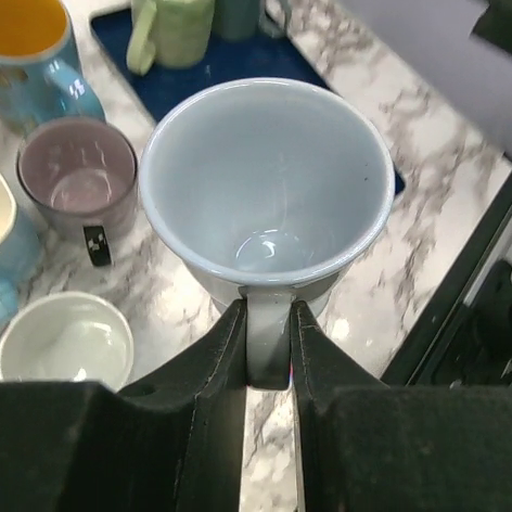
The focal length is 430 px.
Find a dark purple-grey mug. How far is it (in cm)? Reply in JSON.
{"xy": [75, 162], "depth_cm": 38.7}
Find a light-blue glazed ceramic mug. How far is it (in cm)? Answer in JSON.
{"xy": [15, 35], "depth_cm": 35.6}
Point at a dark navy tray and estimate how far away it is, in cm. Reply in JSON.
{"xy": [263, 55], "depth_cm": 53.3}
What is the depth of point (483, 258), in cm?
54.5
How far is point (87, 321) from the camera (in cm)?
37.8
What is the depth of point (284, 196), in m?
0.194
